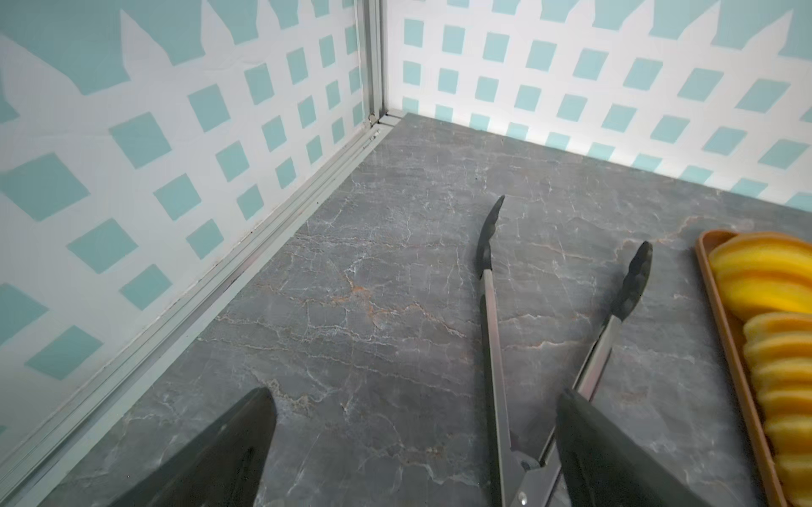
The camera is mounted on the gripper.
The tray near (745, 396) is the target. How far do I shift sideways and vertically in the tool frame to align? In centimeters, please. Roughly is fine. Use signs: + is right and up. 21, -7
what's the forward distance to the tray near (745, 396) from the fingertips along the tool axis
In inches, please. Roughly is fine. 2
